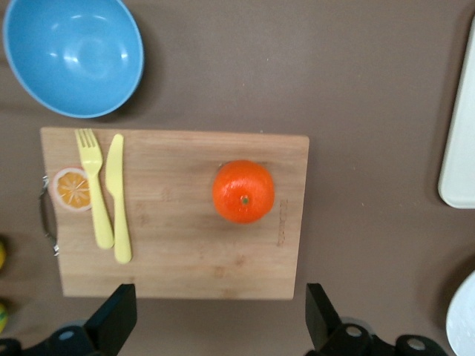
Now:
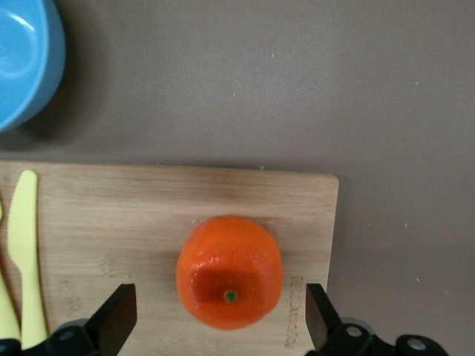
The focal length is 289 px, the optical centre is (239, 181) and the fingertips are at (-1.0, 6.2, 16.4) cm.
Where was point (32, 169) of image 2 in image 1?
[120, 133]
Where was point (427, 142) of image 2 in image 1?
[367, 115]
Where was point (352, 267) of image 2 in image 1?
[320, 195]
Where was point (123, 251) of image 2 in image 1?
[175, 185]
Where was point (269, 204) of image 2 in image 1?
[266, 153]
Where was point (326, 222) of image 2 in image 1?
[302, 165]
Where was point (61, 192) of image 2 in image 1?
[137, 147]
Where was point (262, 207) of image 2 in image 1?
[261, 155]
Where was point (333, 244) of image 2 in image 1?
[306, 179]
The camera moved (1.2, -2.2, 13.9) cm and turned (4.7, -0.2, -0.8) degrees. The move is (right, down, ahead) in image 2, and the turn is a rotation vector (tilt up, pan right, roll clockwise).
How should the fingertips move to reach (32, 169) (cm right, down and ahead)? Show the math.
Same point in image 1: (120, 133)
Lens distortion: small
With the camera's turn undone = (120, 133) rotated by (-4.7, 0.2, 0.8) degrees = (123, 156)
Disparity in x = 123 - 32 = 91 px
Pixels from centre = 123 - 239 = -116 px
Depth = (focal length * move right - pixels from centre * move ahead) / disparity = (289 * 1.2 - (-116) * 13.9) / 91 = (346.8 - (-1612.4)) / 91 = 1959.2 / 91 = 21.5 cm
Right of the camera: about -15.7 cm
Down from the camera: about -0.9 cm
Offset = (right, down, depth) - fingertips = (-15.7, -0.9, 21.5) - (-1.0, 6.2, 16.4) = (-14.7, -7.1, 5.1) cm
Between the fingers? no
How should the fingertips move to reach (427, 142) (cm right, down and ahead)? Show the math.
Same point in image 1: (367, 115)
Lens distortion: small
With the camera's turn undone = (367, 115) rotated by (-4.7, 0.2, 0.8) degrees = (367, 141)
Disparity in x = 367 - 427 = -60 px
Pixels from centre = 367 - 239 = 128 px
Depth = (focal length * move right - pixels from centre * move ahead) / disparity = (289 * 1.2 - 128 * 13.9) / (-60) = (346.8 - 1779.2) / (-60) = -1432.4 / (-60) = 23.9 cm
Right of the camera: about 15.8 cm
Down from the camera: about -3.2 cm
Offset = (right, down, depth) - fingertips = (15.8, -3.2, 23.9) - (-1.0, 6.2, 16.4) = (16.8, -9.4, 7.5) cm
Between the fingers? no
